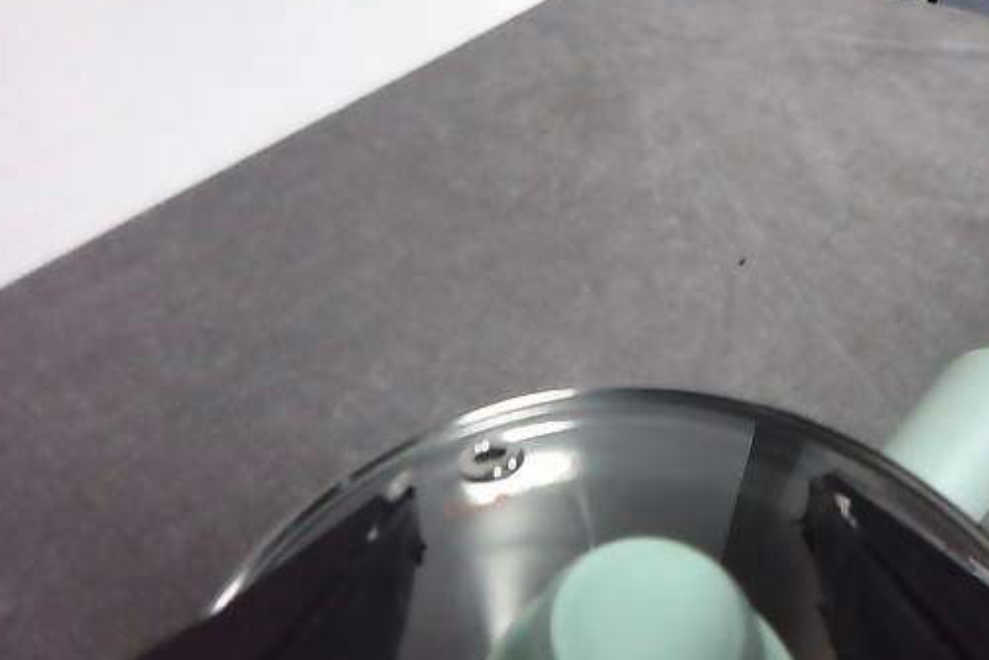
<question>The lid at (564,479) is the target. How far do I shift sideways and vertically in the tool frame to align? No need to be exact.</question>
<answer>left 1 cm, down 4 cm</answer>
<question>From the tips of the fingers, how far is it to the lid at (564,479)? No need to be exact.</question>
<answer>~7 cm</answer>
